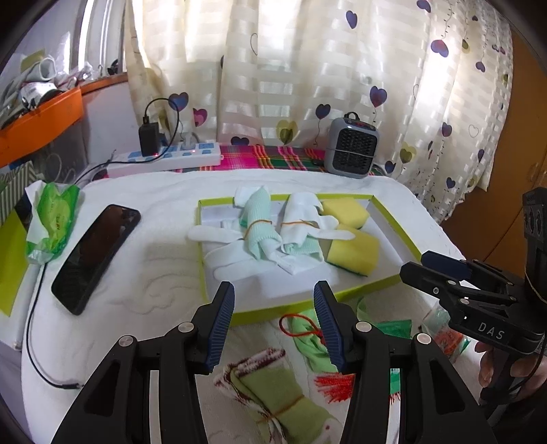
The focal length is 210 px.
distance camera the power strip Roughly 360 millimeters.
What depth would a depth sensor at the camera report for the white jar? Not in frame.
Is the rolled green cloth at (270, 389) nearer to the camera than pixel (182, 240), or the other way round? The rolled green cloth at (270, 389).
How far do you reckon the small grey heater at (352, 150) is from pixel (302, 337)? Roughly 384 millimeters.
